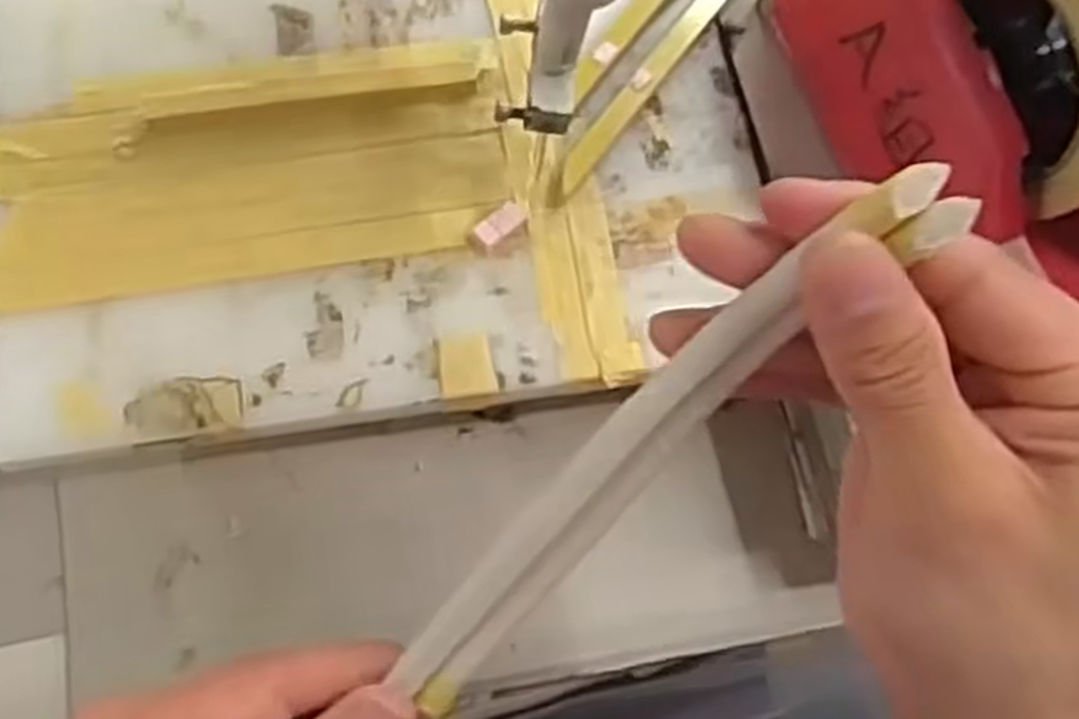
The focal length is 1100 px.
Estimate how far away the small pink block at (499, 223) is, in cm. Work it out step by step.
Edge pixels: (475, 244), (527, 205)
Real span ≈ 2.5 cm
Span in pixels = sqrt((527 - 475)^2 + (244 - 205)^2) = 65 px
Distance = focal length * real span / span in pixels = 1100 * 2.5 / 65 = 42.3 cm
